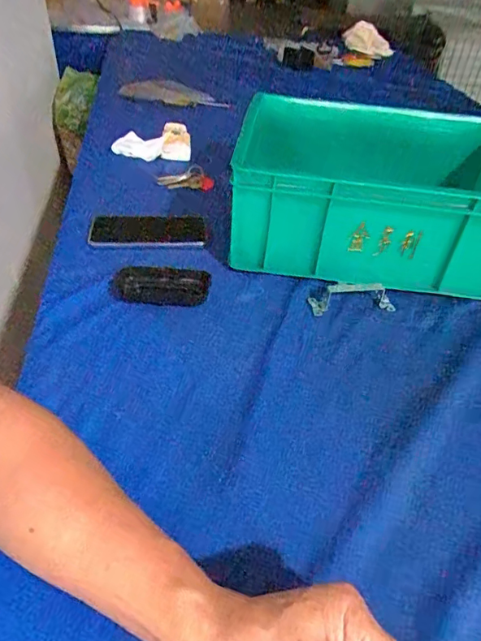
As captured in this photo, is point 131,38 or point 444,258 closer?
point 444,258

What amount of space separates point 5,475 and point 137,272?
339 mm

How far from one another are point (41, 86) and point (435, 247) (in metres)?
1.411

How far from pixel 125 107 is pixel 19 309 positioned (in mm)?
586

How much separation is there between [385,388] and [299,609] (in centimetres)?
34.7

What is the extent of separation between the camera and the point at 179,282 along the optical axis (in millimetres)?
607

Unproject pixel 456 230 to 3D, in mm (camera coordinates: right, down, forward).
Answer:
(252, -105, 558)

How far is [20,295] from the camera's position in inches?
49.47

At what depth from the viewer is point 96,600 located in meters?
0.311

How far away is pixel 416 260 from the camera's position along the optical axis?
595 mm

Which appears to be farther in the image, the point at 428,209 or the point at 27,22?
the point at 27,22

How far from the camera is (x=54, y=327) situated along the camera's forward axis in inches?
24.72

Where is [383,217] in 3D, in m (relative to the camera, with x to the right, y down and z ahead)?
(0.168, -0.120, 0.560)

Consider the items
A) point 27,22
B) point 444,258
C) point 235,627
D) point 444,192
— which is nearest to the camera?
point 235,627

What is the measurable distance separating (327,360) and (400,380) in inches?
3.60

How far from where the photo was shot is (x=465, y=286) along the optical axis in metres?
0.606

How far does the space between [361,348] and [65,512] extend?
396 mm

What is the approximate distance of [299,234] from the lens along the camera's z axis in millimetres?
615

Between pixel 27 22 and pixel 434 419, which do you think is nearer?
pixel 434 419

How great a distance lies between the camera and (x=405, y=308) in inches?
24.09

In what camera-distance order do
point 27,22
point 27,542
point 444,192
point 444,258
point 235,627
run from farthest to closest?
1. point 27,22
2. point 444,258
3. point 444,192
4. point 27,542
5. point 235,627

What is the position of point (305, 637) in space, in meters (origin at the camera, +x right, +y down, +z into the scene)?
(0.035, 0.174, 0.262)

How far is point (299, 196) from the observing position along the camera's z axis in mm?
558
